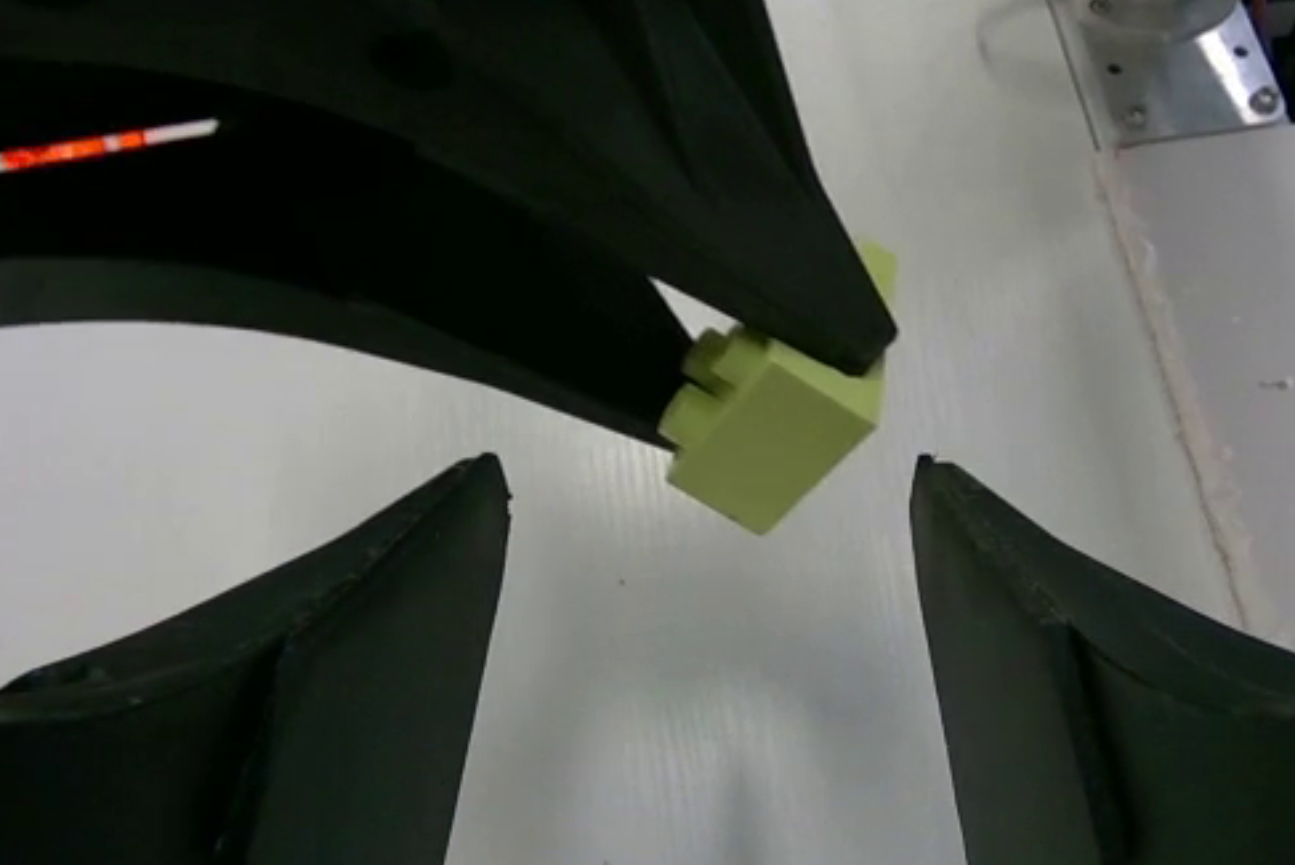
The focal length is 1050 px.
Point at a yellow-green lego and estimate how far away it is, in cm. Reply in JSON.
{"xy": [769, 419], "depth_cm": 15.6}
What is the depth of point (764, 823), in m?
0.364
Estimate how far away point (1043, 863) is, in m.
0.089
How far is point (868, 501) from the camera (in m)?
0.409
